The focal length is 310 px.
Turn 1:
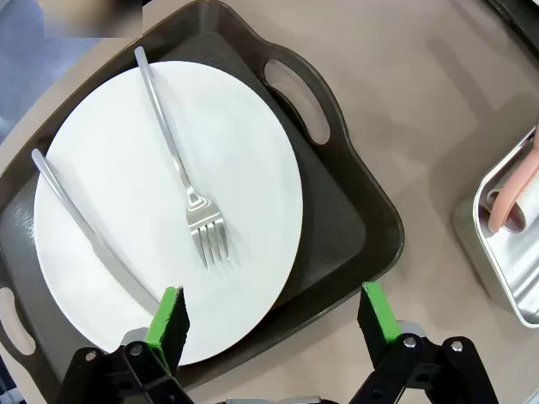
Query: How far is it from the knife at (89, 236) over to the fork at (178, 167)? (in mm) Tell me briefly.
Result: About 106 millimeters apart.
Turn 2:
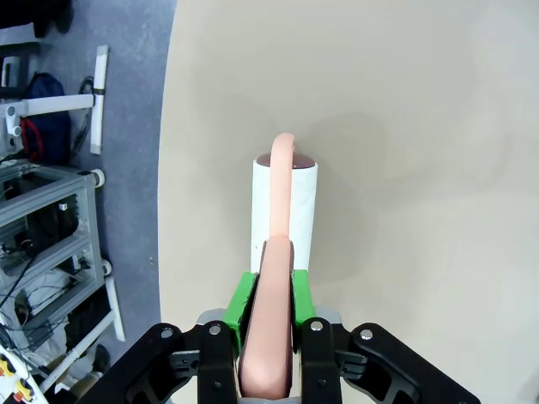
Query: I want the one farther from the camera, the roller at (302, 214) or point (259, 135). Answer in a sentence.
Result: That's point (259, 135).
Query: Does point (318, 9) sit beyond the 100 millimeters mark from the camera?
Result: yes
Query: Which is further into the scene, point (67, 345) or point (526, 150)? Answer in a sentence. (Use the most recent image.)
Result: The more distant is point (67, 345).
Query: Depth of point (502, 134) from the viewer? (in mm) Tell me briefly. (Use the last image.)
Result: Somewhere near 193 millimeters.
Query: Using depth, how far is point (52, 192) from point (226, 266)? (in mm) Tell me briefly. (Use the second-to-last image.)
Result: 189 millimeters
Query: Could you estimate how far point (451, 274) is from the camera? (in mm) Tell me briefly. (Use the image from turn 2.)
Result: Roughly 234 millimeters.
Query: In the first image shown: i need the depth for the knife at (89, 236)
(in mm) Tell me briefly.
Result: About 242 millimeters from the camera.
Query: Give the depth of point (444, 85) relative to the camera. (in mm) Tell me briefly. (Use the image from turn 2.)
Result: Roughly 194 millimeters from the viewpoint.
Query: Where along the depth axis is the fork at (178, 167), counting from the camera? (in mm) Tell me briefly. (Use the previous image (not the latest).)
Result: Close to 235 millimeters.
